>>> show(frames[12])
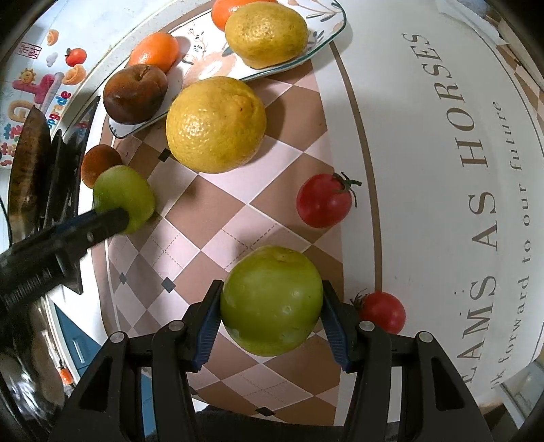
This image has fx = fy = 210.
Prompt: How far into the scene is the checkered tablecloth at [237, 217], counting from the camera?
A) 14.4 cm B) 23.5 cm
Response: A

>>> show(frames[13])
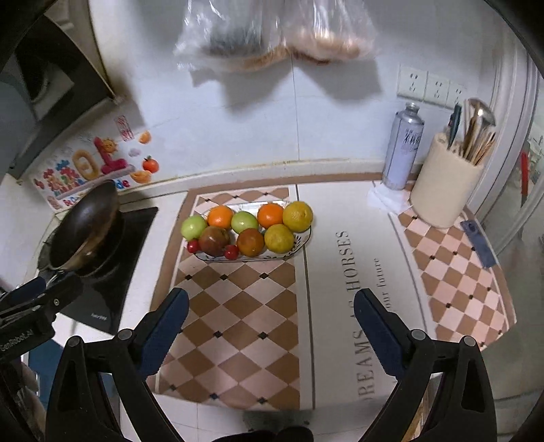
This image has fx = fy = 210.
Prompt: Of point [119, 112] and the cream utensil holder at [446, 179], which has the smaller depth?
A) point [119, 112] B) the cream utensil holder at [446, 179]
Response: B

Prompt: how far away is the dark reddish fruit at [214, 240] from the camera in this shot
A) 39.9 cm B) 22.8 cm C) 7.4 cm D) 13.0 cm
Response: A

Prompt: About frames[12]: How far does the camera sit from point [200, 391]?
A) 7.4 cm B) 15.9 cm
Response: B

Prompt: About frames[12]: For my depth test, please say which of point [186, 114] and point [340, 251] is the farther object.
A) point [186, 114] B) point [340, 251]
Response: B

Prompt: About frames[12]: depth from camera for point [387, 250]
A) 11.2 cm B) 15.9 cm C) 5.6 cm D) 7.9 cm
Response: A

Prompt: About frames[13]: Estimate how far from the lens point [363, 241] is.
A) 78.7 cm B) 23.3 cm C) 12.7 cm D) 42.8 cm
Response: D

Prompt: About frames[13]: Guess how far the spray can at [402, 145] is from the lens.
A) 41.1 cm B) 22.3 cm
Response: A

